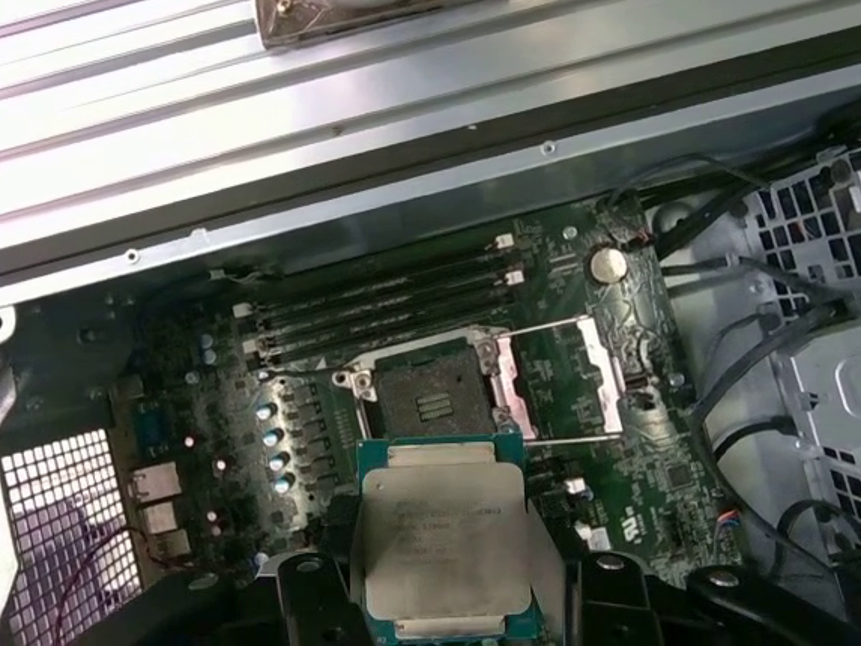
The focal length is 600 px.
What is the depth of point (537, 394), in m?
0.332
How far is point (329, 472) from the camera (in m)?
0.331
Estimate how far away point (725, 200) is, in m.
0.341
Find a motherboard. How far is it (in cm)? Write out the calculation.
Pixel: (528, 323)
Opposite edges: (132, 487), (689, 381)
Apparent size = sqrt((689 - 132)**2 + (487 - 381)**2) = 567 px
Real size ~ 30.3 cm
Depth = focal length * real size / apparent size = 600 * 30.3 / 567 = 32.1 cm
